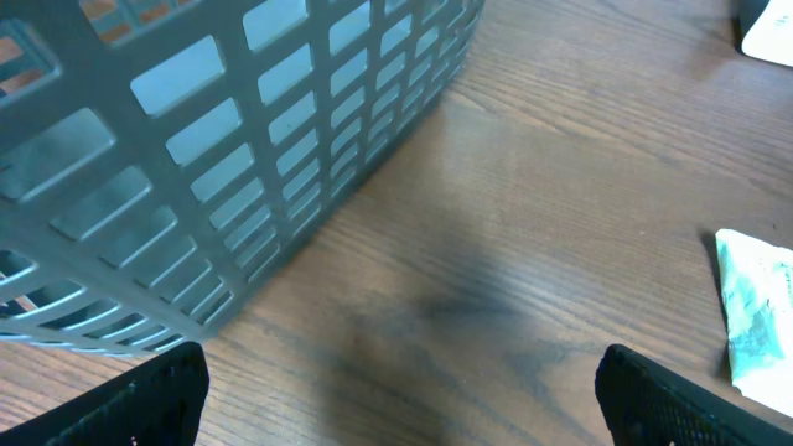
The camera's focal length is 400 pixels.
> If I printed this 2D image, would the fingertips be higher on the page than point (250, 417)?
Yes.
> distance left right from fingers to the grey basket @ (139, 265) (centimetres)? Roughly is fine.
Left: 9 cm.
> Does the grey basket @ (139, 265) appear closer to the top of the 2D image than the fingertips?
Yes.
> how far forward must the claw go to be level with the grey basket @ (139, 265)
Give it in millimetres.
47 mm.
